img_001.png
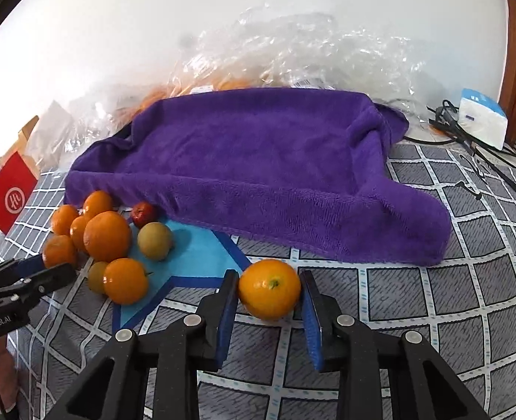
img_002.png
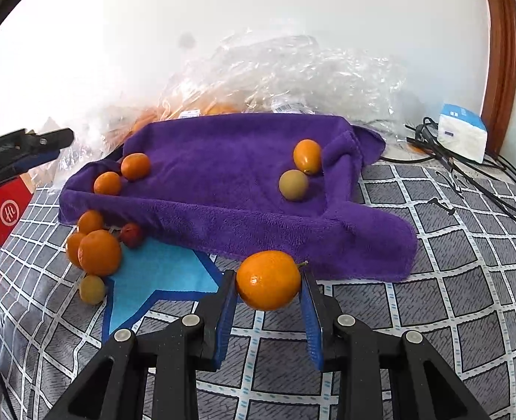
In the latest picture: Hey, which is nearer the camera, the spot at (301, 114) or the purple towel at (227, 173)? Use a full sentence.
Between the spot at (301, 114) and the purple towel at (227, 173), the one closer to the camera is the purple towel at (227, 173).
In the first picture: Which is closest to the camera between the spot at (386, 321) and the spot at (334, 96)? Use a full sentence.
Looking at the spot at (386, 321) and the spot at (334, 96), the camera sits closer to the spot at (386, 321).
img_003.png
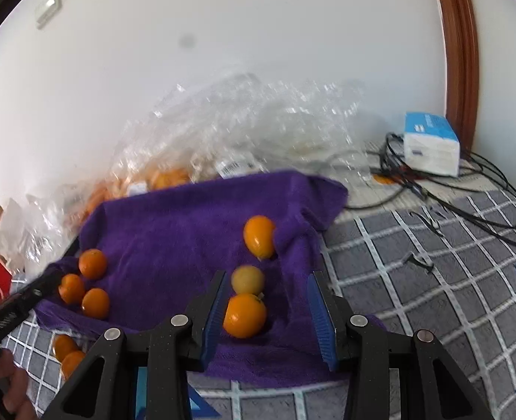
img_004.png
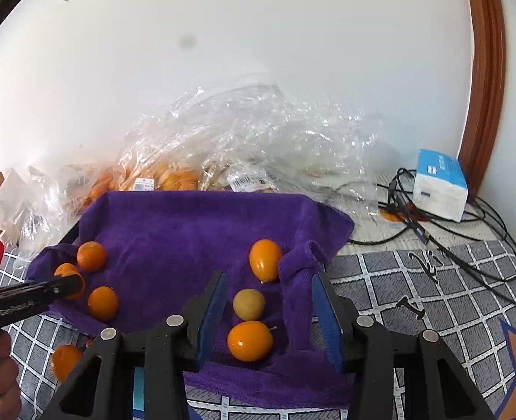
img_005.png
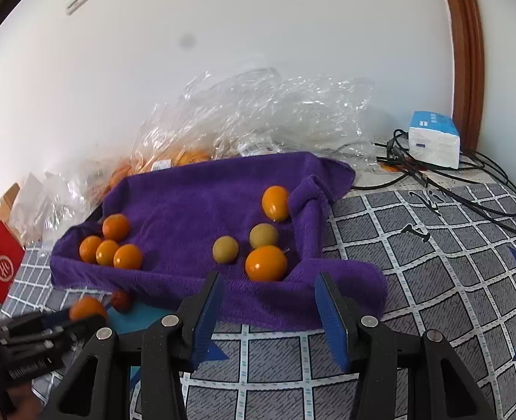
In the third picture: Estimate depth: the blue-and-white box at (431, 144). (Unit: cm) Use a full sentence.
The blue-and-white box at (431, 144) appears at a camera distance of 24.0 cm.
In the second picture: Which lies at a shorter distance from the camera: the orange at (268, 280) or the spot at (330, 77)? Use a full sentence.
Of the orange at (268, 280) and the spot at (330, 77), the shallower in depth is the orange at (268, 280).
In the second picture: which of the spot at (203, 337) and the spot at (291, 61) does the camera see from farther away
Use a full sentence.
As for the spot at (203, 337) and the spot at (291, 61), the farther away is the spot at (291, 61).
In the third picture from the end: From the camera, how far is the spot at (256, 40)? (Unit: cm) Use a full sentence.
From where the picture was taken, the spot at (256, 40) is about 30.2 cm away.
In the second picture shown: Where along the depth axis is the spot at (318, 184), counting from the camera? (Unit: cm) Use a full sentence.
The estimated depth of the spot at (318, 184) from the camera is 21.3 cm.
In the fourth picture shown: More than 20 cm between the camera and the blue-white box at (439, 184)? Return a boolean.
true
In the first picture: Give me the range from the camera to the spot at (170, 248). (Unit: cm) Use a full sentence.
The distance from the camera to the spot at (170, 248) is 15.4 cm.
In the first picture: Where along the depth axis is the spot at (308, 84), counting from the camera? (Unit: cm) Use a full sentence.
The estimated depth of the spot at (308, 84) from the camera is 28.3 cm.
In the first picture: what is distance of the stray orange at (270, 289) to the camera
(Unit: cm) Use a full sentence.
The distance between the lens and the stray orange at (270, 289) is 9.8 cm.
